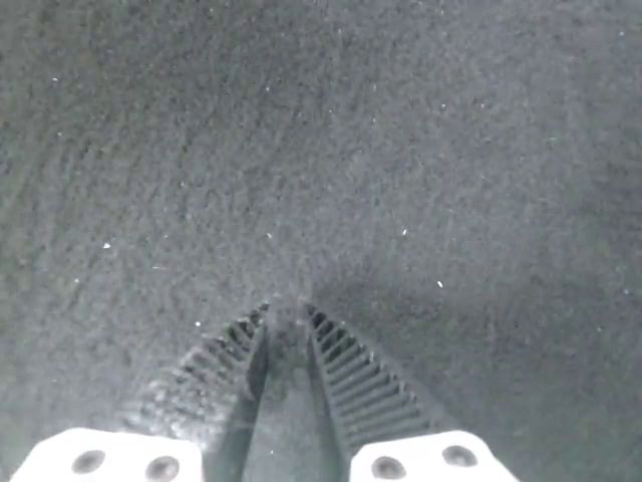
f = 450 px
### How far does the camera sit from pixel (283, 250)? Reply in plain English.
Pixel (283, 250) sits about 5.9 inches away.

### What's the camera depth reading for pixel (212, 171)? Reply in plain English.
It's 5.9 inches away.

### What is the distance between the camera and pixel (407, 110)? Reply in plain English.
About 6.0 inches from the camera.

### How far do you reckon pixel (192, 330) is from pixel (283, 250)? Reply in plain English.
Straight line: 1.5 inches.

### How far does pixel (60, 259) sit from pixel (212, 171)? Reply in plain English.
Around 2.3 inches, point to point.

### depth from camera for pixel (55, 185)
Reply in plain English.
6.1 inches from the camera.

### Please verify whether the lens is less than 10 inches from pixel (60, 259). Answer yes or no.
yes

